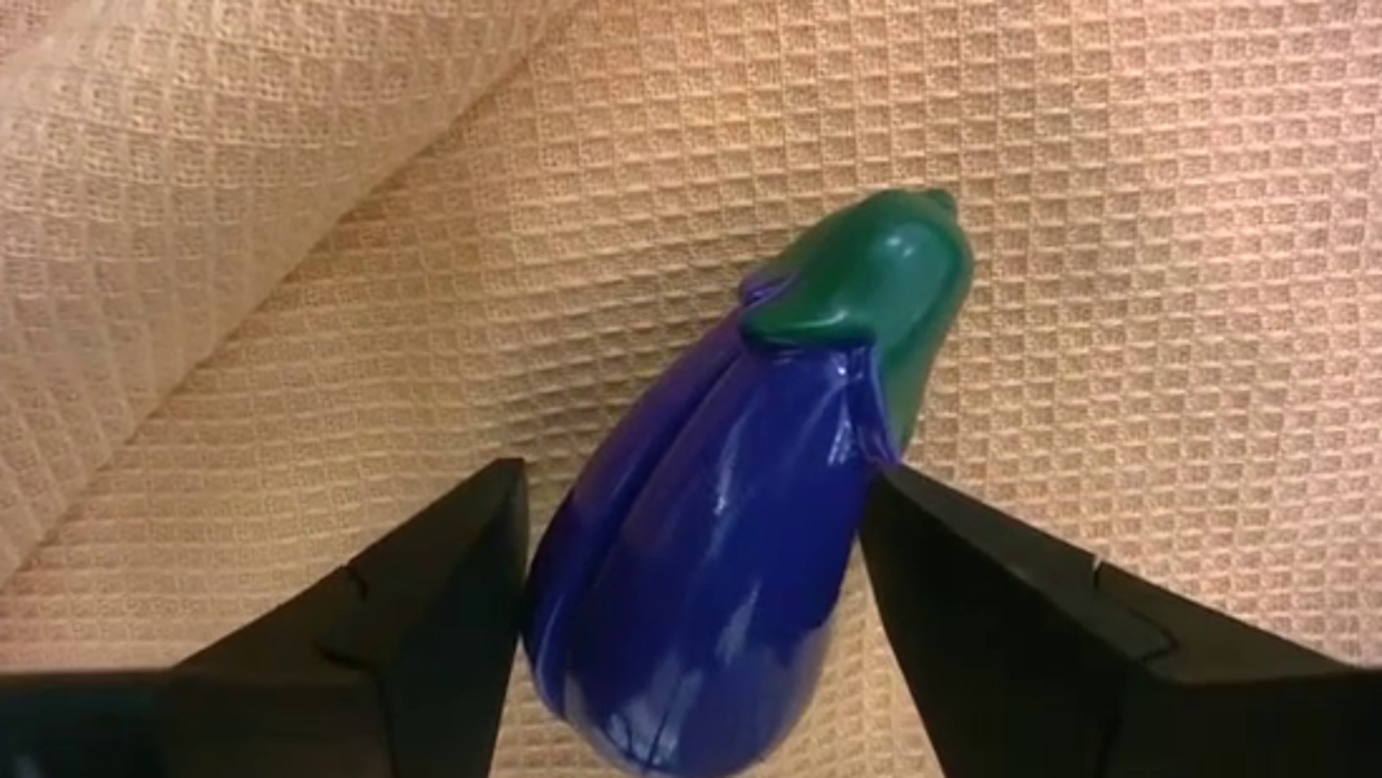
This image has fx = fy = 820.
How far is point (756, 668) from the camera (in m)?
0.087
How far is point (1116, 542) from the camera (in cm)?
11.5
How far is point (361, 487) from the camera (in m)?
0.112
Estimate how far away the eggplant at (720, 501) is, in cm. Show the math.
Physical size ≈ 6.5 cm
Edge pixels: (619, 765), (831, 215)
Size in the image = √((831 - 619)² + (765 - 215)²) = 589 px
Distance from the camera = focal length · physical size / size in the image = 820 · 6.5 / 589 = 9.0 cm
